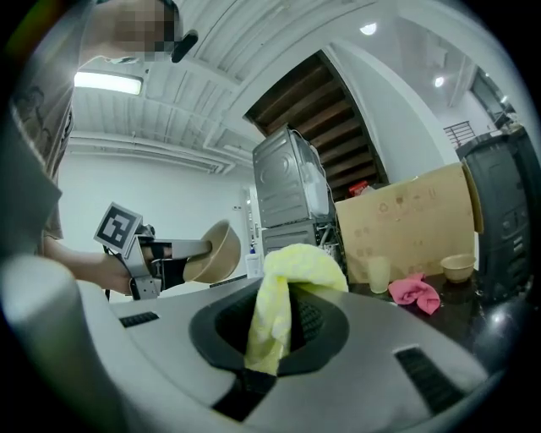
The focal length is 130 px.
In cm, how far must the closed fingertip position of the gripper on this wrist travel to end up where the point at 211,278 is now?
10.2

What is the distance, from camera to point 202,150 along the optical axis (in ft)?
6.471

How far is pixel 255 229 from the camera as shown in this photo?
8.980 ft

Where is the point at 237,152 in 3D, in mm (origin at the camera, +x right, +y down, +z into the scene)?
(-579, -1063, 2039)

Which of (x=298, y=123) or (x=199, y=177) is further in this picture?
(x=199, y=177)

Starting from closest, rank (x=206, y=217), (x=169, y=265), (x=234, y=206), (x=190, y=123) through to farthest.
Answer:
(x=169, y=265) < (x=190, y=123) < (x=206, y=217) < (x=234, y=206)

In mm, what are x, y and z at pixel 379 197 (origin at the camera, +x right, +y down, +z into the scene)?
(365, -57, 355)

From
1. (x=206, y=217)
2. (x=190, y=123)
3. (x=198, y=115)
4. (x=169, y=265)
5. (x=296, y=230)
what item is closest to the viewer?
(x=169, y=265)

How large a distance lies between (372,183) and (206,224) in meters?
2.919

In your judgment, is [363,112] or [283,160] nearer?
[283,160]

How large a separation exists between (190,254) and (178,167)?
2.485 metres

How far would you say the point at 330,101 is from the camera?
116.0cm

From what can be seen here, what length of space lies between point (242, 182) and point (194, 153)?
1.241 metres

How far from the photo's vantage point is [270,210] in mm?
1035

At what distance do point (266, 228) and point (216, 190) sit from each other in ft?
5.852

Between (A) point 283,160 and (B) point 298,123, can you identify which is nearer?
(A) point 283,160

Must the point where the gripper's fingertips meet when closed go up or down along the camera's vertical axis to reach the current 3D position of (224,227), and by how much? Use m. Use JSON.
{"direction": "up", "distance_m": 0.030}

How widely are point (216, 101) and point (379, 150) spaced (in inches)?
93.79

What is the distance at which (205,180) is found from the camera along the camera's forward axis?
89.14 inches

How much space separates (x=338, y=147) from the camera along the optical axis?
1589 millimetres

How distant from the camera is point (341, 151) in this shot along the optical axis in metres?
1.564

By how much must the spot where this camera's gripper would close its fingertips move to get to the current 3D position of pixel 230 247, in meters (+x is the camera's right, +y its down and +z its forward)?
(-0.052, -0.005, 0.069)

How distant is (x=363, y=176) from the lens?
1721 millimetres

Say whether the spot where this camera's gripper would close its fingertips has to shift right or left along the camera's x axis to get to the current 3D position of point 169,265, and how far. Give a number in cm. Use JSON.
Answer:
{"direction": "left", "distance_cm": 17.9}

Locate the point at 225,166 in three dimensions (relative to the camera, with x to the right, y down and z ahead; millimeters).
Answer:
(-903, -938, 2323)

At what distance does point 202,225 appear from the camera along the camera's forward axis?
2.051 meters

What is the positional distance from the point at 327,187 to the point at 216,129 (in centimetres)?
161.1
